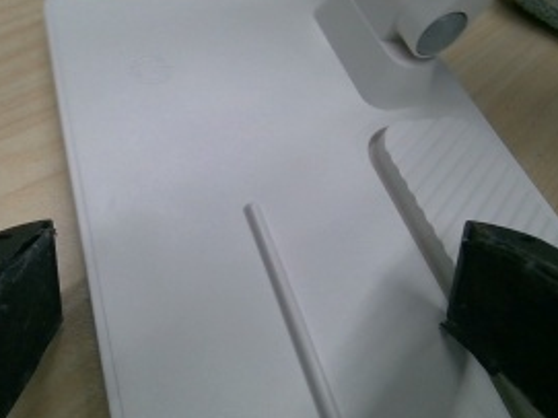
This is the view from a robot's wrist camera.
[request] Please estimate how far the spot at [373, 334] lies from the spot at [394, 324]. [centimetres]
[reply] 0.6 centimetres.
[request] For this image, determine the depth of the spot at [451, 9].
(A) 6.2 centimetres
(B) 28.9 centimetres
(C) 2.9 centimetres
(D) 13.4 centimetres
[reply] D
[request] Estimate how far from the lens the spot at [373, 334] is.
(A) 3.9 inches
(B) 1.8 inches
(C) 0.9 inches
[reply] A
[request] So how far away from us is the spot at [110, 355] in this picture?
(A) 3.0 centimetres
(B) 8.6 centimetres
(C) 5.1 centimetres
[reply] B
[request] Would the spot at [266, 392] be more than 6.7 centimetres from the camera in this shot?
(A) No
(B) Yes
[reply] B
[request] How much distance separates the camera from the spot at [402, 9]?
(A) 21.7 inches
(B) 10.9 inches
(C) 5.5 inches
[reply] C
